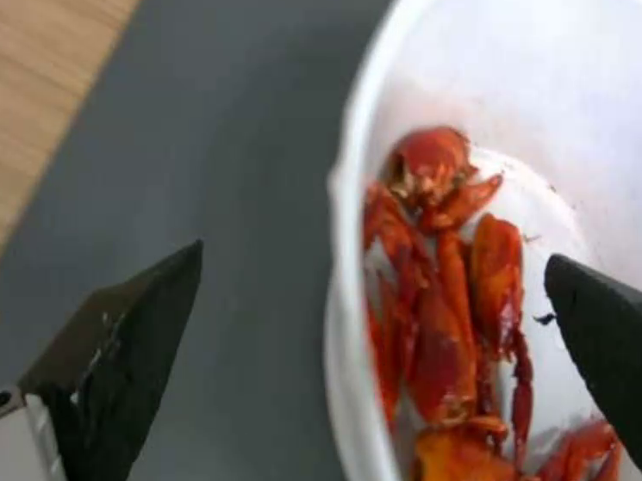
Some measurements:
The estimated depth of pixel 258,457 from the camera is 18.2 cm.
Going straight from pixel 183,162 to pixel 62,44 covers 7.4 cm.
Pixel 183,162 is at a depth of 21.1 cm.
